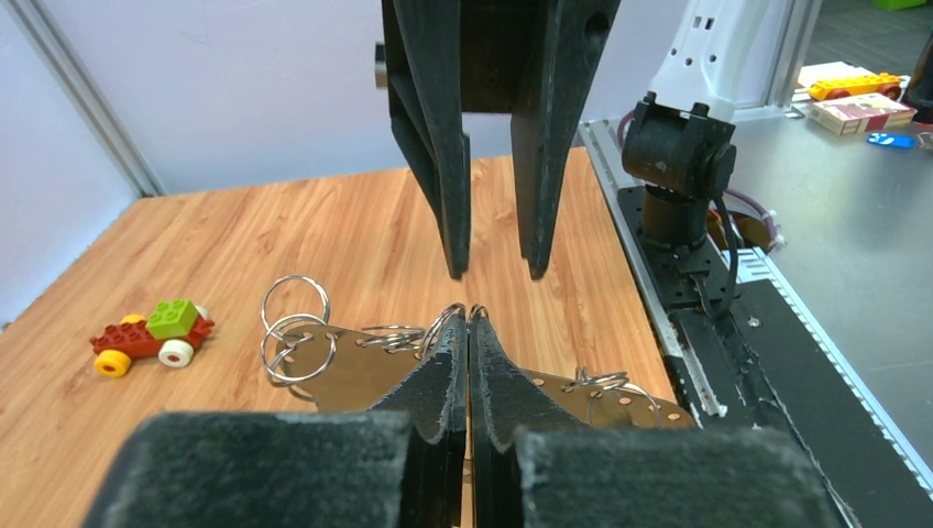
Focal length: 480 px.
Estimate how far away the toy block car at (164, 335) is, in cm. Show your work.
Physical size ≈ 11.2 cm
Edge pixels: (93, 349), (211, 327)
Size in the image = sqrt((211 - 93)^2 + (349 - 327)^2) = 120 px
Depth = focal length * physical size / size in the image = 480 * 11.2 / 120 = 44.8 cm
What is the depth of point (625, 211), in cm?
54.5
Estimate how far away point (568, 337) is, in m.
0.428
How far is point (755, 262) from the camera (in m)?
0.464
